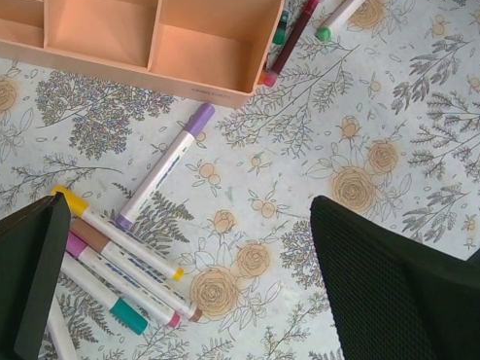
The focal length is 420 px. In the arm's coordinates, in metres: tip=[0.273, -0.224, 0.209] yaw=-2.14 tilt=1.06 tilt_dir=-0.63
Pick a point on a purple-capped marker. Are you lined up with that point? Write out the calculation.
Purple-capped marker: at (184, 140)
Where the gripper would land if lowered straight down: (165, 214)
Error right in the picture ≈ 0.013 m
Error up in the picture ≈ 0.059 m
Picture right, in the arm's axes = (cos(yaw), sin(yaw)) = (cos(-2.14), sin(-2.14)) = (-0.539, -0.842)
Picture up, in the arm's axes = (-sin(yaw), cos(yaw)) = (0.842, -0.539)
Move = error right * picture right + error up * picture up = 0.013 * (-0.539, -0.842) + 0.059 * (0.842, -0.539) = (0.043, -0.043) m
Target = tip + move = (0.273, -0.224) + (0.043, -0.043) = (0.316, -0.267) m
Distance to move = sqrt(0.043^2 + (-0.043)^2) = 0.061 m
Lined up (within 0.02 m)? 0.061 >= 0.02, so no
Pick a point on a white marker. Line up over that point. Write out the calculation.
White marker: at (78, 249)
Where the gripper would land if lowered straight down: (165, 214)
Error right in the picture ≈ -0.068 m
Error up in the picture ≈ -0.028 m
Picture right, in the arm's axes = (cos(yaw), sin(yaw)) = (cos(-2.14), sin(-2.14)) = (-0.539, -0.842)
Picture up, in the arm's axes = (-sin(yaw), cos(yaw)) = (0.842, -0.539)
Move = error right * picture right + error up * picture up = -0.068 * (-0.539, -0.842) + (-0.028) * (0.842, -0.539) = (0.013, 0.072) m
Target = tip + move = (0.273, -0.224) + (0.013, 0.072) = (0.286, -0.152) m
Distance to move = sqrt(0.013^2 + 0.072^2) = 0.073 m
Already lined up (within 0.02 m)? 0.073 >= 0.02, so no
